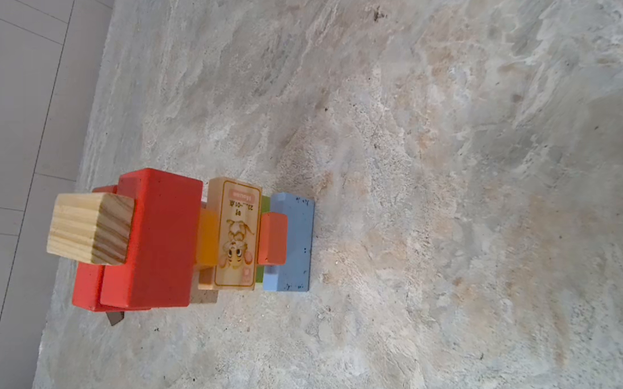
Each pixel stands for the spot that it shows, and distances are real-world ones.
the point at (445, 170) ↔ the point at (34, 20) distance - 0.767m
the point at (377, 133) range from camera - 0.248m
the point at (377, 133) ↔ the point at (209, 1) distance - 0.315m
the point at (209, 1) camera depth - 0.463m
